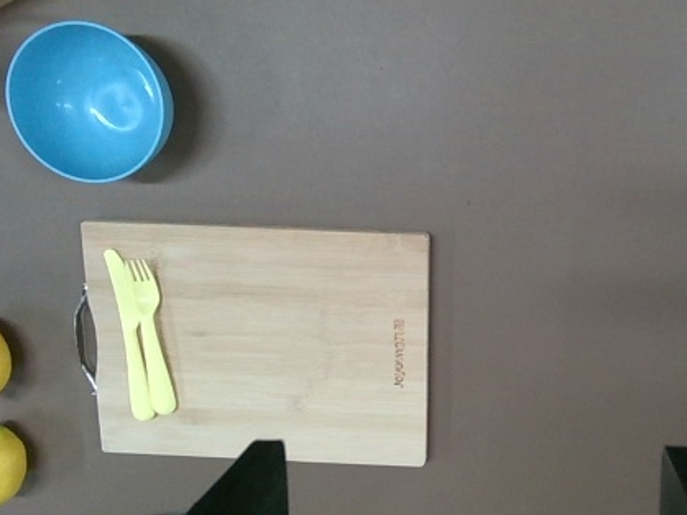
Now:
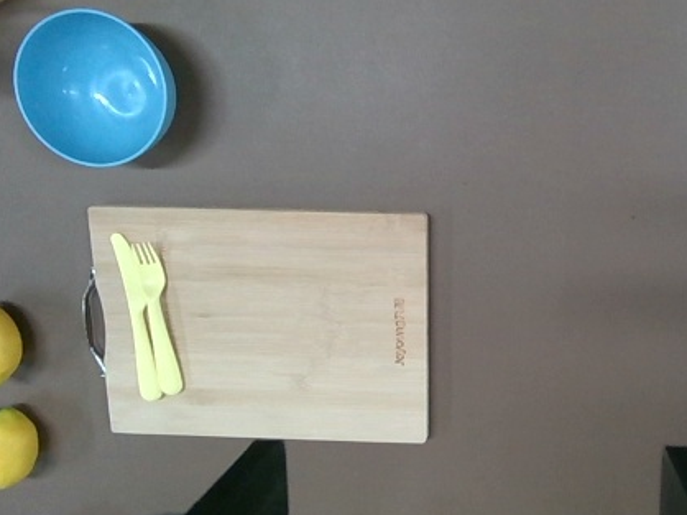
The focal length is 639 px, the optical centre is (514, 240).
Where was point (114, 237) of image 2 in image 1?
[107, 253]
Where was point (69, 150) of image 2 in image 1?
[62, 165]
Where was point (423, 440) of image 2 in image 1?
[421, 463]
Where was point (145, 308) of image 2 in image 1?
[138, 326]
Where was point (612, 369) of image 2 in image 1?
[615, 393]
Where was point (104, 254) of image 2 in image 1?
[97, 270]
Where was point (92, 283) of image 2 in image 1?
[84, 300]
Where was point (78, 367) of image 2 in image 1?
[68, 385]
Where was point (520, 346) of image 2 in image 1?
[521, 369]
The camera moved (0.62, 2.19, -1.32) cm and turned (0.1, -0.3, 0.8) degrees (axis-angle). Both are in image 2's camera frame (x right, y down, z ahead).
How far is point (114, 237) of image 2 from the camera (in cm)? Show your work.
Same point in image 1: (107, 253)
Lens distortion: small
Corrected for the turn = (107, 253) rotated by (-0.1, 0.3, -0.8) degrees = (112, 260)
Disparity in y = 260 - 237 = 23 px
Pixels from centre = 260 - 240 = 20 px
Depth = (focal length · move down - pixels from centre · move ahead) / disparity = (639 · 2.19 - 20 · (-1.32)) / 23 = (1399.41 - (-26.4)) / 23 = 1425.81 / 23 = 62.0 cm
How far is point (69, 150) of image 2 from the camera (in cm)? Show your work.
Same point in image 1: (62, 165)
Lens distortion: small
Corrected for the turn = (62, 165) rotated by (-0.1, 0.3, -0.8) degrees = (66, 173)
Disparity in y = 173 - 150 = 23 px
Pixels from centre = 173 - 240 = -67 px
Depth = (focal length · move down - pixels from centre · move ahead) / disparity = (639 · 2.19 - (-67) · (-1.32)) / 23 = (1399.41 - 88.44) / 23 = 1310.97 / 23 = 57.0 cm
